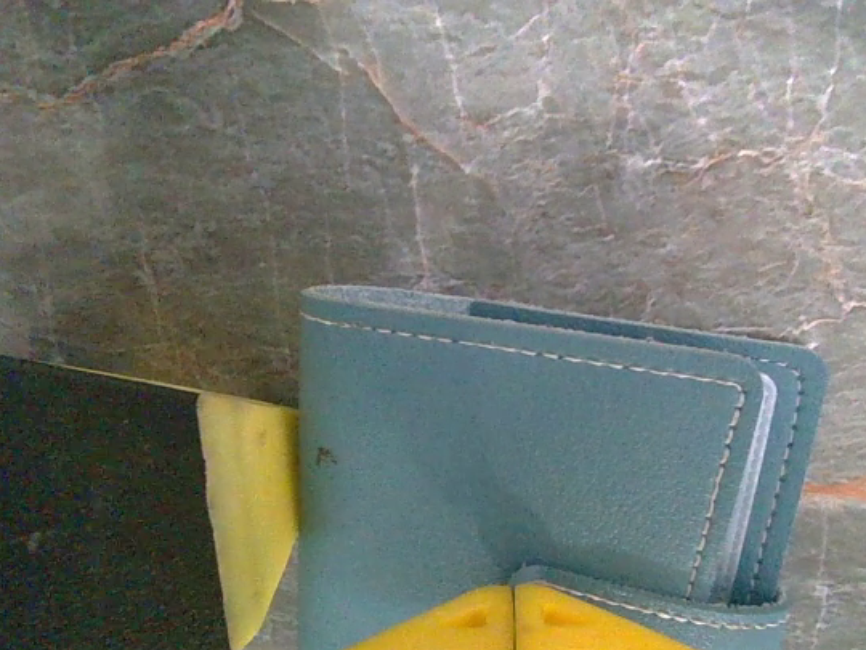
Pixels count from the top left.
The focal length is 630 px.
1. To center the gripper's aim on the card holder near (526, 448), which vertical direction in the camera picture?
up
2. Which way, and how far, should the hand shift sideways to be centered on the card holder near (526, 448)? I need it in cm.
right: 0.1 centimeters
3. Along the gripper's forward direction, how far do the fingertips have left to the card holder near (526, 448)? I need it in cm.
0.9 centimeters
